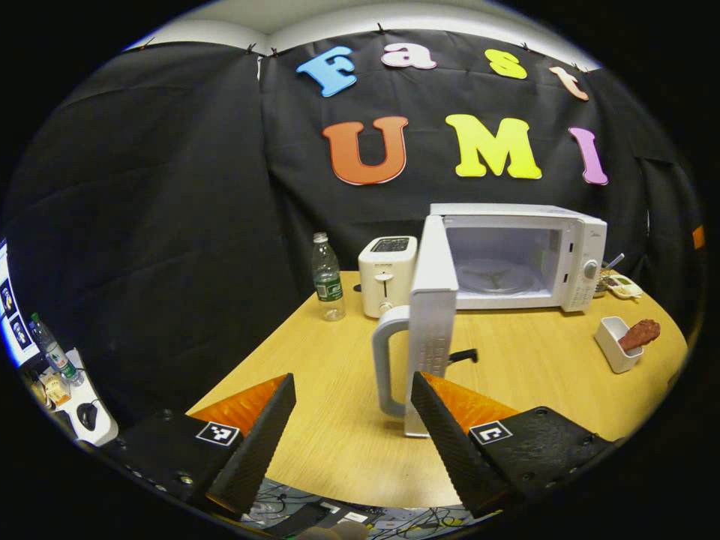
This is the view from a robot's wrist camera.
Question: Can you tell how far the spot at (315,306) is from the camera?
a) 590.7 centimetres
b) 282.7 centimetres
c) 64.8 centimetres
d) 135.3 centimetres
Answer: c

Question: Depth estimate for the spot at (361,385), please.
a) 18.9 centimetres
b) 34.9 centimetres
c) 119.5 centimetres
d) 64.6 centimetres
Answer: b

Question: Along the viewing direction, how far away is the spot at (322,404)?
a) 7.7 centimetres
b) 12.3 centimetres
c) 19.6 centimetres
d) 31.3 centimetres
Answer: d

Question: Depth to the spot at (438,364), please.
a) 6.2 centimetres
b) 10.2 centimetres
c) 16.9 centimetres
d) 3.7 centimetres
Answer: c

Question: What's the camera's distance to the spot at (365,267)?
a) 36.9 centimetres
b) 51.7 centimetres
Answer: b

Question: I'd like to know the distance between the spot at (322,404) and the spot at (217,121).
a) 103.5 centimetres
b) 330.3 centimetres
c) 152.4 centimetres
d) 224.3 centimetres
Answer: a

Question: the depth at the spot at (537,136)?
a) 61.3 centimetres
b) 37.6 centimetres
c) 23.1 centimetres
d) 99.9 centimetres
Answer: a

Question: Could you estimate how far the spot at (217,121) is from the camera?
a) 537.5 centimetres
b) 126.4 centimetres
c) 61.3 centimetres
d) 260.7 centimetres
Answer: c

